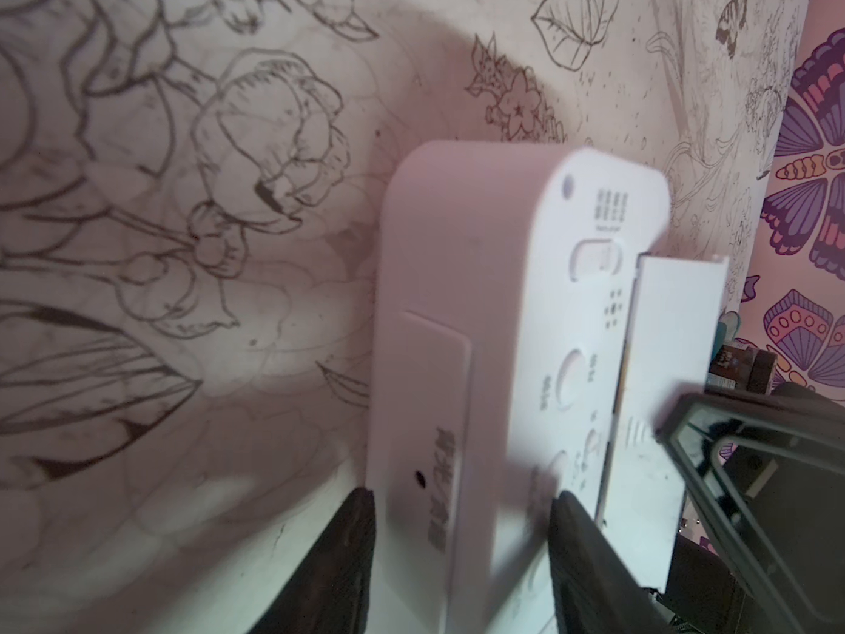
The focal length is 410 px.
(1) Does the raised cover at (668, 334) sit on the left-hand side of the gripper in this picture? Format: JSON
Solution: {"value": false}
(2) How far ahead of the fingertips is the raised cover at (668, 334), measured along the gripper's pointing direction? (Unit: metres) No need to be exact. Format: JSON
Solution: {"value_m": 0.04}
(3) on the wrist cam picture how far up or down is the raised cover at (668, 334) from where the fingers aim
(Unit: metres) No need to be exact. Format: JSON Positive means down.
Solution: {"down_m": -0.02}
